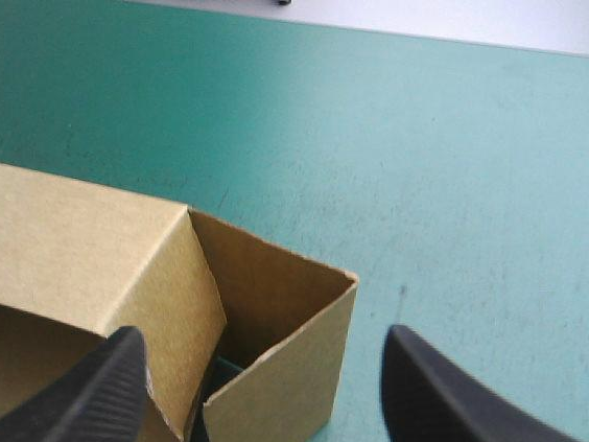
Operator: does the gripper need to shift right to line up with the box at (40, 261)
(yes/no)
Robot: No
Operator: Is the box still farther away than 0.37 metres along the line the tool tip is pointing? (yes/no)
Robot: No
